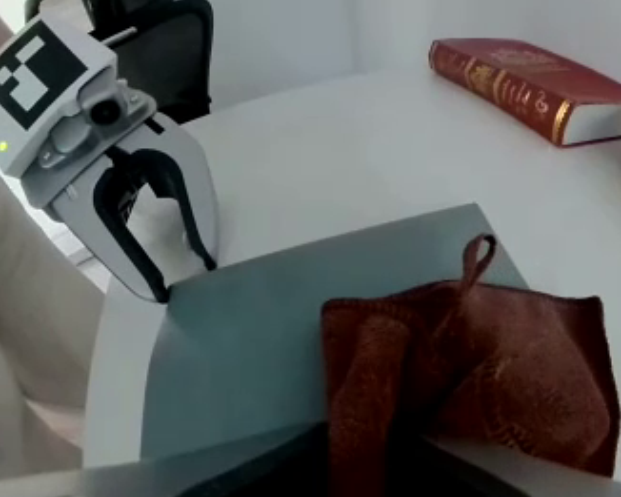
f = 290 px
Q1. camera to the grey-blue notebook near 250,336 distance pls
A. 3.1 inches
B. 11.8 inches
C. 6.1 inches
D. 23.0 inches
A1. C

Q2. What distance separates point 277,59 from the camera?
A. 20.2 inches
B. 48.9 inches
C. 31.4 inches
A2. B

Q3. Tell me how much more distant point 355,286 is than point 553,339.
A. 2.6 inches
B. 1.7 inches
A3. A

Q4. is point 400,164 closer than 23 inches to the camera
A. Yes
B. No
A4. A

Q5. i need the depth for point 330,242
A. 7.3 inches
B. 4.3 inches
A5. A

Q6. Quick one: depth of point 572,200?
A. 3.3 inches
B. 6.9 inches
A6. B

